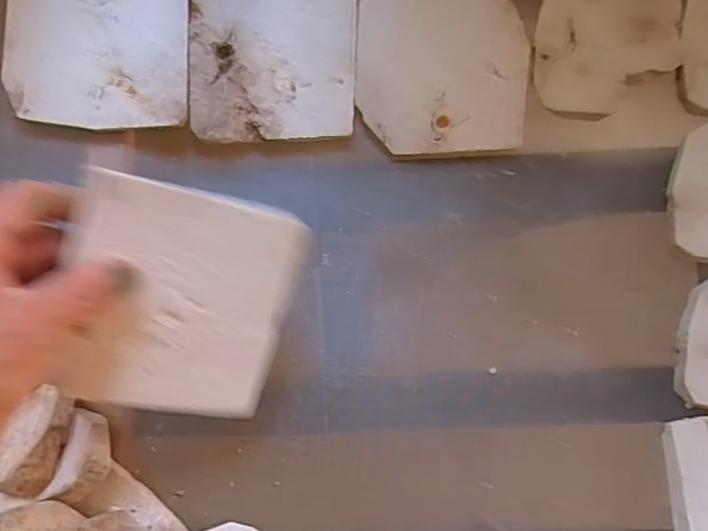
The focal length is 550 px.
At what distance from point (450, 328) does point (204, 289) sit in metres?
0.170

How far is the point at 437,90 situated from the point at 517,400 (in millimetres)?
207

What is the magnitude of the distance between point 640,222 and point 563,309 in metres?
0.077

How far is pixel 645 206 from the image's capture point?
1.272ft

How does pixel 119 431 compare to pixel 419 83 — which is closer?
pixel 119 431

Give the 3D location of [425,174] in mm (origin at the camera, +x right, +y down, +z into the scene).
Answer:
(47, -61, 379)

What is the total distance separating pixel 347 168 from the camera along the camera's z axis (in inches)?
14.64

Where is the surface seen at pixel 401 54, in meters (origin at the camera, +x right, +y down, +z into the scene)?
(0.030, -0.140, 0.369)

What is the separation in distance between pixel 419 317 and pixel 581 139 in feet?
0.537

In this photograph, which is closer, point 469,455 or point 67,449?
point 67,449

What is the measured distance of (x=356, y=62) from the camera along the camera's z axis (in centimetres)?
36.5

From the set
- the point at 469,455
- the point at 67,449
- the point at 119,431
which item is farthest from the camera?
the point at 469,455

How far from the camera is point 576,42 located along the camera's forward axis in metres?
0.379

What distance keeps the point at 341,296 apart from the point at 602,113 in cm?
21.0

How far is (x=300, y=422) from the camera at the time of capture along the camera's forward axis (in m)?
0.342

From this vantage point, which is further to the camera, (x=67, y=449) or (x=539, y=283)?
(x=539, y=283)

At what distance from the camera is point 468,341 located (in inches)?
14.45

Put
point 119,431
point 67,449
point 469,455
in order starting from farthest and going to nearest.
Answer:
point 469,455, point 119,431, point 67,449

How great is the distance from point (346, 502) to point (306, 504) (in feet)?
0.080

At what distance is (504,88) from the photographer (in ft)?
1.235

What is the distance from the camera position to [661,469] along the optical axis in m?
0.372

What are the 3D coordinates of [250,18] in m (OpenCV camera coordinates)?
(-0.067, -0.158, 0.347)

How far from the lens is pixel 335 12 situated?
1.173 ft
